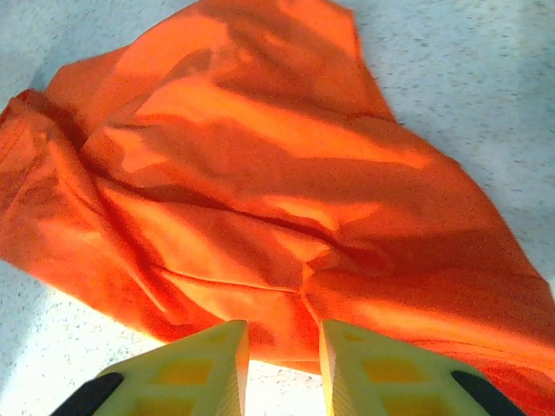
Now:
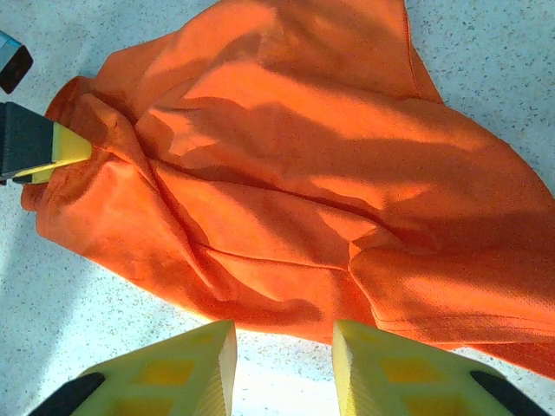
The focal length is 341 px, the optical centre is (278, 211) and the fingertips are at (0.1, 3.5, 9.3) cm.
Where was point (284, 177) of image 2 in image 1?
[237, 196]
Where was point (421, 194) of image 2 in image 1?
[373, 213]
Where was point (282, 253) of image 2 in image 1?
[236, 275]
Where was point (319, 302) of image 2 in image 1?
[273, 326]
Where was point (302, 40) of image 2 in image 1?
[254, 56]
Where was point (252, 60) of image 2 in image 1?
[205, 76]
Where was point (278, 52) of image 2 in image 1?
[230, 68]
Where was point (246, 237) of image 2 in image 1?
[200, 258]
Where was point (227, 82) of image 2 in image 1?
[180, 99]
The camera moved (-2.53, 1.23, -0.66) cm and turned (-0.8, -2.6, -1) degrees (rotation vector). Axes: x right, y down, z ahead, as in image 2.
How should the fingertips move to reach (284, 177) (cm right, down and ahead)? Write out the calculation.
Same point in image 1: (237, 196)
Lens distortion: small
Without the rotation = (237, 196) rotated by (0.8, 2.6, 1) degrees = (253, 191)
Parallax in x = 253 - 284 = -31 px
Pixels from centre = 253 - 278 = -25 px
Depth = (focal length * move right - pixels from centre * move ahead) / parallax = (341 * (-2.53) - (-25) * (-0.66)) / (-31) = (-862.73 - 16.5) / (-31) = -879.23 / (-31) = 28.4 cm
Right of the camera = (x - centre x) * depth / focal length = (284 - 278) * 28.4 / 341 = 0.5 cm
Down from the camera = (y - centre y) * depth / focal length = (177 - 211) * 28.4 / 341 = -2.8 cm
Offset = (right, down, depth) - fingertips = (0.5, -2.8, 28.4) - (0.1, 3.5, 9.3) = (0.4, -6.3, 19.1) cm
Is that point where the fingertips would close? no
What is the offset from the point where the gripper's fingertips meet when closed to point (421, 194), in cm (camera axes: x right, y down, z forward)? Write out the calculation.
Same point in image 1: (373, 213)
Lens distortion: small
Without the rotation = (373, 213) rotated by (0.8, 2.6, 1) degrees = (390, 210)
Parallax in x = 390 - 421 = -31 px
Pixels from centre = 390 - 278 = 112 px
Depth = (focal length * move right - pixels from centre * move ahead) / parallax = (341 * (-2.53) - 112 * (-0.66)) / (-31) = (-862.73 - (-73.92)) / (-31) = -788.81 / (-31) = 25.4 cm
Right of the camera = (x - centre x) * depth / focal length = (421 - 278) * 25.4 / 341 = 10.7 cm
Down from the camera = (y - centre y) * depth / focal length = (194 - 211) * 25.4 / 341 = -1.3 cm
Offset = (right, down, depth) - fingertips = (10.7, -1.3, 25.4) - (0.1, 3.5, 9.3) = (10.6, -4.8, 16.1) cm
Is that point where the fingertips would close? no
